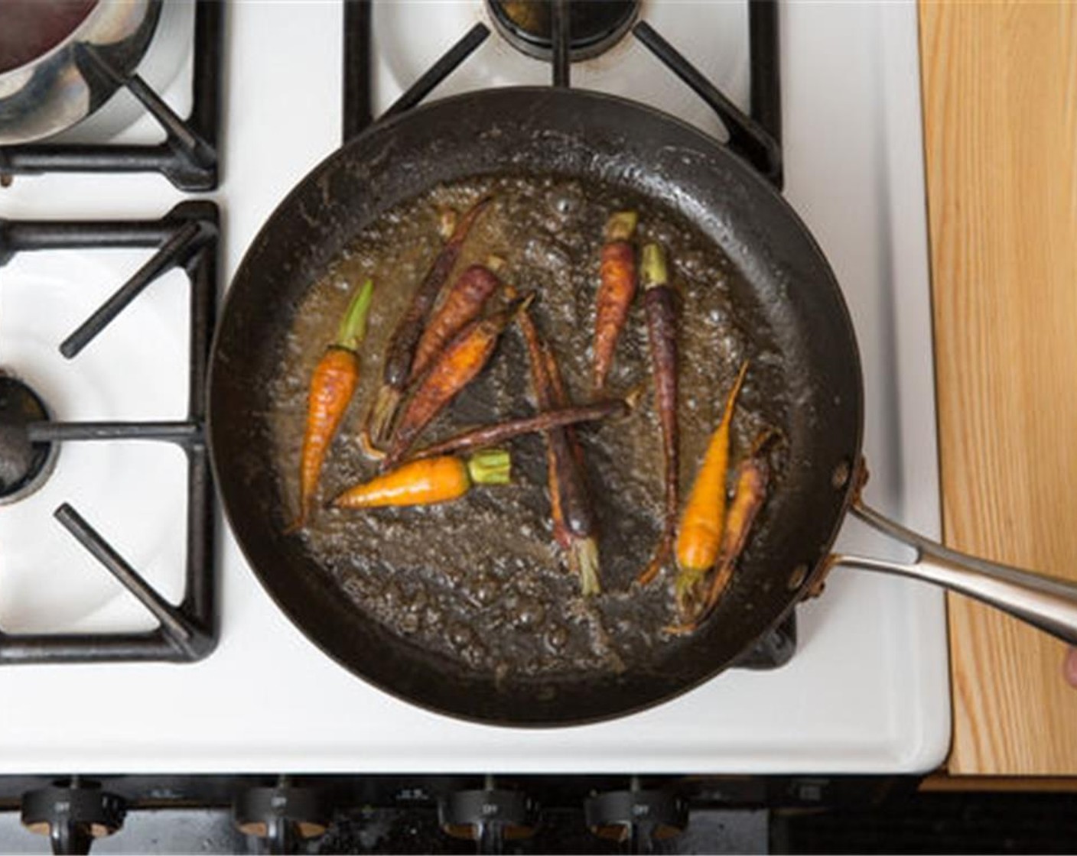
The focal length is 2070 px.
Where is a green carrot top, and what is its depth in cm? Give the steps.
Pixel: (356, 318)
Edge pixels: (345, 347), (369, 279)
Size in the image = sqrt((369 - 345)^2 + (347 - 279)^2) = 72 px
Physical size: about 3.5 cm
Depth = focal length * physical size / size in the image = 2070 * 3.5 / 72 = 100.6 cm
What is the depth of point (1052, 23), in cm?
103.7
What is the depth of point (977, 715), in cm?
98.8
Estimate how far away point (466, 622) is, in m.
0.978
